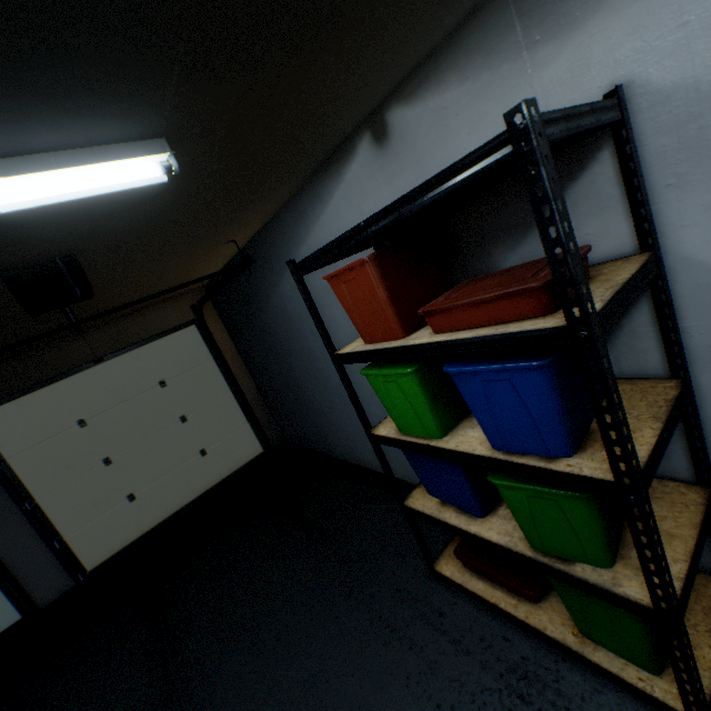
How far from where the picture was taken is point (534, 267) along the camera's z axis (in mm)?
1167

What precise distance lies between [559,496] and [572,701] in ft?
3.00

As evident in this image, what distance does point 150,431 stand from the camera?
436 cm

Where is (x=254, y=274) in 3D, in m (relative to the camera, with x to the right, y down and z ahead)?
(-0.99, -0.79, 3.48)

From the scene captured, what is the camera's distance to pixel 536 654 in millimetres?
1570

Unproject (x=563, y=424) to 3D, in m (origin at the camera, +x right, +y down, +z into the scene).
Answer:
(0.63, 0.21, 1.08)

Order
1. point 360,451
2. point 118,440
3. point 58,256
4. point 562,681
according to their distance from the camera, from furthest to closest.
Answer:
point 118,440, point 360,451, point 58,256, point 562,681

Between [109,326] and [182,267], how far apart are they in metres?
1.84

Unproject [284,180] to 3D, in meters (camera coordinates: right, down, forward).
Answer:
(-0.41, -1.02, 2.08)

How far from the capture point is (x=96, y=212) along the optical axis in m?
1.45

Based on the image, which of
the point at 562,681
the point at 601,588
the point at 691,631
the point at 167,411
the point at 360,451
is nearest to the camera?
the point at 601,588

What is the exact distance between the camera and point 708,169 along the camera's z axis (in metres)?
1.00

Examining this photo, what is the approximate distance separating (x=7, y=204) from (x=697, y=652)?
2713 millimetres

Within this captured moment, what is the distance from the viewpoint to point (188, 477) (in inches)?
180

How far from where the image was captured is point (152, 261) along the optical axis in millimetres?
2520

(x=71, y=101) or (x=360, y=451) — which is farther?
(x=360, y=451)

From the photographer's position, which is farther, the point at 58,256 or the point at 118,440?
the point at 118,440

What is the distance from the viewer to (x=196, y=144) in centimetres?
129

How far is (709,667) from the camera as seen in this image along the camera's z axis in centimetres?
125

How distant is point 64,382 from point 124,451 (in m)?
1.00

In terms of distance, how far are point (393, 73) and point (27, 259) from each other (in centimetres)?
177

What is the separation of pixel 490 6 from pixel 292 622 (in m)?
3.18
